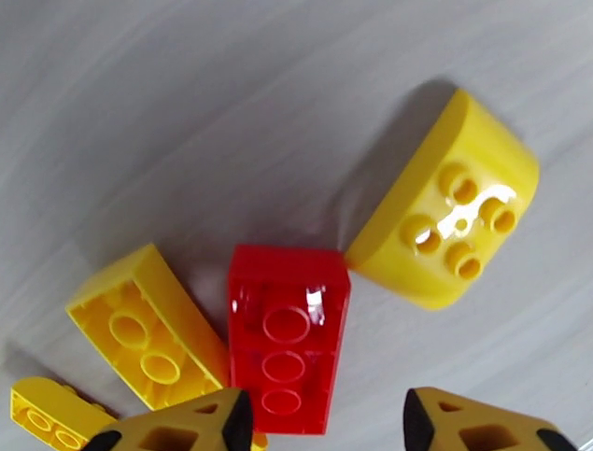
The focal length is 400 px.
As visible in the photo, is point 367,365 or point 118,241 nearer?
point 118,241

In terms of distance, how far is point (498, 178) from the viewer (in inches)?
3.64

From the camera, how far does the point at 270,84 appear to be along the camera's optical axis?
101 millimetres

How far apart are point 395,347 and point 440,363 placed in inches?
0.91

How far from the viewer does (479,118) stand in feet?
0.298

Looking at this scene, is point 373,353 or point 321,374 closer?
point 321,374

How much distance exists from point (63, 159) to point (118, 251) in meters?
0.035

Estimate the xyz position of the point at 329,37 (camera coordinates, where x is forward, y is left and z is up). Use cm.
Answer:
(9.6, -0.8, 5.0)

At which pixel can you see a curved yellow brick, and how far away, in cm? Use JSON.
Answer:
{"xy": [444, 211], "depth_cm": 9.5}

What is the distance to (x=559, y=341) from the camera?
0.465ft

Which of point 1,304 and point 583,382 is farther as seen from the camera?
point 583,382

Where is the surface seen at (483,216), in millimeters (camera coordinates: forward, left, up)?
(96, -49, 2)

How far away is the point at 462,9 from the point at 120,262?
128 millimetres

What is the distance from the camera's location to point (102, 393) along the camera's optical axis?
142 millimetres

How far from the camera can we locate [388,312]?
129 mm

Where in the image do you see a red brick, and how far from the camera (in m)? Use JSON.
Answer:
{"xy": [289, 353], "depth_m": 0.106}

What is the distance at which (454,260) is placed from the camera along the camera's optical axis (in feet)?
0.323

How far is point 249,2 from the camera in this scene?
9.2 centimetres

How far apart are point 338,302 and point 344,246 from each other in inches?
0.92
